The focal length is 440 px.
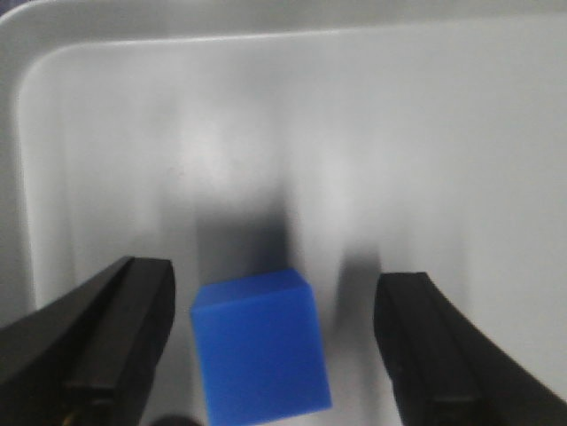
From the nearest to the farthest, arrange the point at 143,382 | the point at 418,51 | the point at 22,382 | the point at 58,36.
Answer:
the point at 22,382
the point at 143,382
the point at 58,36
the point at 418,51

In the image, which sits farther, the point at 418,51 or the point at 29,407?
the point at 418,51

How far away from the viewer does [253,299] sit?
0.400 ft

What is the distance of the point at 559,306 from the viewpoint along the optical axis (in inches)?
7.17

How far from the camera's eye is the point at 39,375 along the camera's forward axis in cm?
6.7

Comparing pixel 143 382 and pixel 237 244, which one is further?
pixel 237 244

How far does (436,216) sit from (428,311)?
8.0cm

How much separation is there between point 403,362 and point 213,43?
0.119 m

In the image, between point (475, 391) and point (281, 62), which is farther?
point (281, 62)

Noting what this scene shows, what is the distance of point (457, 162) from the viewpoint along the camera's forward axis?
0.567 ft

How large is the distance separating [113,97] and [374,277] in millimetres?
116

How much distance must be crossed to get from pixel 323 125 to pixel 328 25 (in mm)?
36

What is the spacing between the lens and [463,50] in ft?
0.565

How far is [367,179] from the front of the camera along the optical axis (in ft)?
0.547

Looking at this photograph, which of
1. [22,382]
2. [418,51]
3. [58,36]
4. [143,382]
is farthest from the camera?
[418,51]

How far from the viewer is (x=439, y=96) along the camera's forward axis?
17.1cm

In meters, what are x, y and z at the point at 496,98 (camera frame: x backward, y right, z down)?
(-0.175, 0.088, -0.037)

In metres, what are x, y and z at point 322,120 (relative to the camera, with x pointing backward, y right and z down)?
(-0.163, 0.018, -0.027)

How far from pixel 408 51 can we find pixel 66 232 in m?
0.141

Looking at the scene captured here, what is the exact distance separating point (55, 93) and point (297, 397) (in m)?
0.124

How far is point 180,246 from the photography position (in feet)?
0.508

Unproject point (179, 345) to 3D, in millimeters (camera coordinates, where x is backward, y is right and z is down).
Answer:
(-155, -33, 54)

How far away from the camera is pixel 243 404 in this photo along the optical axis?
0.119 meters
